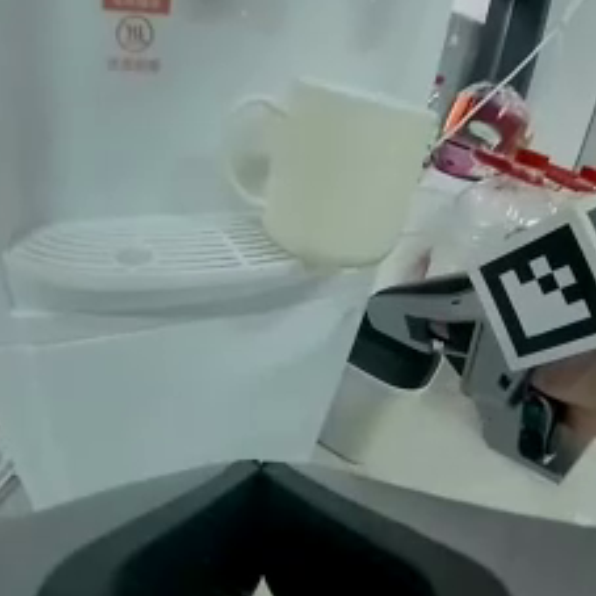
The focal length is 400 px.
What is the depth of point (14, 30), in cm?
14.7
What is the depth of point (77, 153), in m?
0.198
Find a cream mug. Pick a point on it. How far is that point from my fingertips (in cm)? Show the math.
Where the fingertips would meet: pixel (285, 452), depth ≈ 11.0 cm
Cream mug: pixel (337, 164), depth ≈ 18.7 cm
Ahead = object depth - fingertip depth = 18.7 - 11.0 = 7.7 cm
Right of the fingertips ≈ 3.0 cm
Down from the fingertips ≈ -10.5 cm
Straight-line distance = sqrt(ahead^2 + right^2 + down^2) = sqrt(7.7^2 + 3.0^2 + (-10.5)^2) = 13.4 cm
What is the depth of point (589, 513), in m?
0.536
